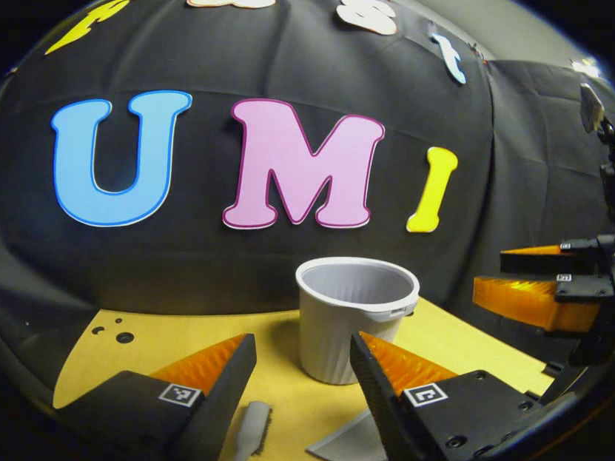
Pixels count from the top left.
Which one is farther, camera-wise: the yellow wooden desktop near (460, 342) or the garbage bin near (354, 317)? yellow wooden desktop
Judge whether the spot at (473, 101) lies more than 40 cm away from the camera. yep
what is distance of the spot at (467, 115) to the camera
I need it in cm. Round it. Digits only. 57
